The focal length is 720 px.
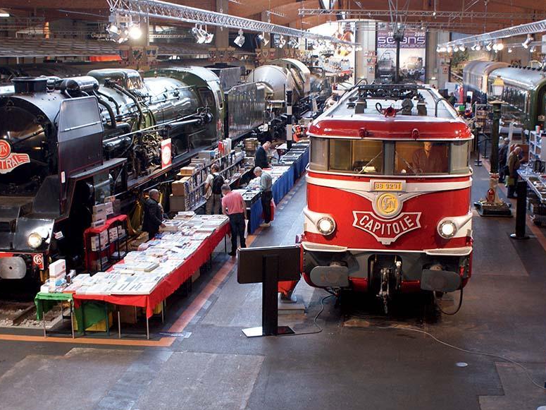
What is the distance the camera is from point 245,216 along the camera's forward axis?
561 inches

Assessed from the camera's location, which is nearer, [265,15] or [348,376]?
[348,376]

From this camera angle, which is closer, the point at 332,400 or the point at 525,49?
the point at 332,400

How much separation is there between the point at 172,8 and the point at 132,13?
2945 millimetres

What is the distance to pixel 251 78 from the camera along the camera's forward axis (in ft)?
101

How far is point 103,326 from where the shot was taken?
10132mm

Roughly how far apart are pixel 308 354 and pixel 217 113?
11710 mm

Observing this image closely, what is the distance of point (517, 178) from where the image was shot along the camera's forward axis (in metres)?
19.6

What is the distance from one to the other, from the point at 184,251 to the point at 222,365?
297 centimetres

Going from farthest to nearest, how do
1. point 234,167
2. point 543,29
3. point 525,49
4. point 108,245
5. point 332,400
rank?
point 525,49 → point 543,29 → point 234,167 → point 108,245 → point 332,400

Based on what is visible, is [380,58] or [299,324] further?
[380,58]

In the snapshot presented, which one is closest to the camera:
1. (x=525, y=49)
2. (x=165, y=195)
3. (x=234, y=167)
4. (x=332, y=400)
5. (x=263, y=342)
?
(x=332, y=400)

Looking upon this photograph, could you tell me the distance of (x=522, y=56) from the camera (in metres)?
55.8

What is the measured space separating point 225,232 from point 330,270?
13.3ft

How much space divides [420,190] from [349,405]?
3383 millimetres

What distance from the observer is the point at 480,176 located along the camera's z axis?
23.0 metres

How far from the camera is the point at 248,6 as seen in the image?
34.6 metres

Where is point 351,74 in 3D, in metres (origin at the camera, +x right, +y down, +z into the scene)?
(6.92, -11.43, 63.27)

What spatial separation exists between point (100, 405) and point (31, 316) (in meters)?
3.42

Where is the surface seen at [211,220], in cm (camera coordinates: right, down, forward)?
(-116, 29, 1367)

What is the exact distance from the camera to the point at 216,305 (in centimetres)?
1129

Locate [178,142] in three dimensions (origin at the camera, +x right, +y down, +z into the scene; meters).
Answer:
(-2.37, -1.58, 18.37)

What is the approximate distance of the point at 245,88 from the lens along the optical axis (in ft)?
78.5
